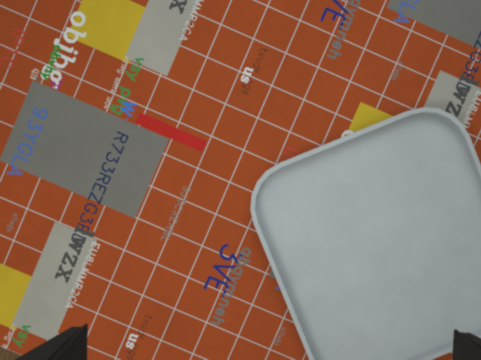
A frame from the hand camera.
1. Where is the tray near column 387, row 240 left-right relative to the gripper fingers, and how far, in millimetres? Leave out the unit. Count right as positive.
+147
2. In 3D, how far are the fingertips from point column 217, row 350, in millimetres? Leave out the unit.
343
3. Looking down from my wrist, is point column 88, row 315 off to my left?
yes
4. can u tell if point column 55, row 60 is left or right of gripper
left
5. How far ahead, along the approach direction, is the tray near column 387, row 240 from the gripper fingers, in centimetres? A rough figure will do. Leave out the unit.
30
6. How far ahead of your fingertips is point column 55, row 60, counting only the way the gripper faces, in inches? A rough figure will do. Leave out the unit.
12
